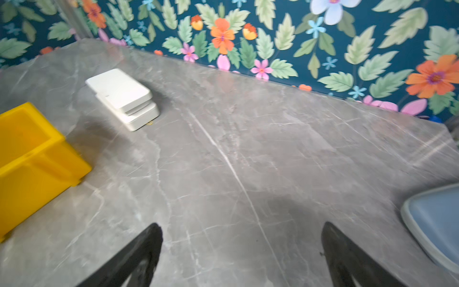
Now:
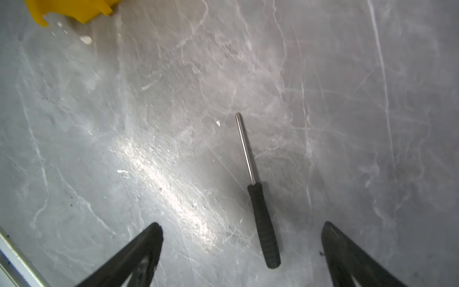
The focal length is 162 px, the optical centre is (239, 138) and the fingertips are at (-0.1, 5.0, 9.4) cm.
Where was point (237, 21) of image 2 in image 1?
[128, 202]
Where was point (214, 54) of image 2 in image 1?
[105, 238]
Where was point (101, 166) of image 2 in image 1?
out of view
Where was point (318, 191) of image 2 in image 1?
out of view
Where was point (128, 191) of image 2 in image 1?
out of view
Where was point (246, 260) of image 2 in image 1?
out of view
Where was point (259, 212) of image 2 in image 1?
out of view
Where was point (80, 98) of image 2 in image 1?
out of view
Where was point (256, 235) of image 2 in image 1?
out of view
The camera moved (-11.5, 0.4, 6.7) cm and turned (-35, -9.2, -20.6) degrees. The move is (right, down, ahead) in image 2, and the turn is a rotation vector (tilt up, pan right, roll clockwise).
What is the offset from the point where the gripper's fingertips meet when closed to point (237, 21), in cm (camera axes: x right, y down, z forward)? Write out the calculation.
Same point in image 1: (128, 202)
Lens distortion: small
Without the rotation = (128, 202) rotated by (35, 9.2, 20.6) degrees = (164, 64)
Disparity in x = 164 - 237 = -73 px
Pixels from centre = 164 - 239 = -75 px
Depth = (focal length × move right - pixels from centre × move ahead) / disparity = (162 × (-11.5) - (-75) × 6.7) / (-73) = (-1863 - (-502.5)) / (-73) = -1360.5 / (-73) = 18.6 cm
Right of the camera ≈ -0.3 cm
Down from the camera ≈ -12.6 cm
Offset = (right, down, depth) - fingertips = (-0.3, -12.6, 18.6) - (-0.1, 5.0, 9.4) = (-0.2, -17.6, 9.2) cm
Would closing now pinch that exact spot? no
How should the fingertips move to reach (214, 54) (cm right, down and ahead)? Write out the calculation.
Same point in image 1: (105, 238)
Lens distortion: small
Without the rotation = (105, 238) rotated by (35, 9.2, 20.6) degrees = (147, 88)
Disparity in x = 147 - 214 = -67 px
Pixels from centre = 147 - 239 = -92 px
Depth = (focal length × move right - pixels from centre × move ahead) / disparity = (162 × (-11.5) - (-92) × 6.7) / (-67) = (-1863 - (-616.4)) / (-67) = -1246.6 / (-67) = 18.6 cm
Right of the camera ≈ -2.9 cm
Down from the camera ≈ -9.0 cm
Offset = (right, down, depth) - fingertips = (-2.9, -9.0, 18.6) - (-0.1, 5.0, 9.4) = (-2.8, -14.0, 9.2) cm
Would closing now pinch that exact spot? no
